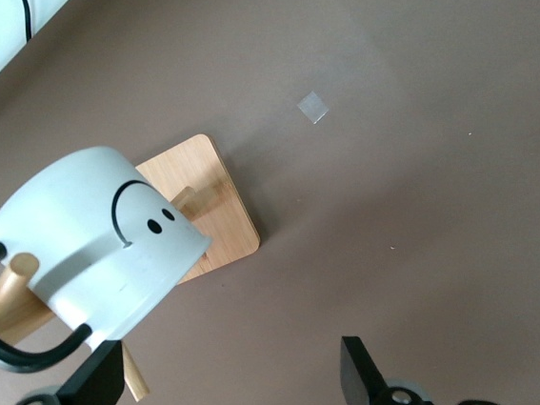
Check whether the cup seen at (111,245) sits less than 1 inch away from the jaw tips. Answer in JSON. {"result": false}
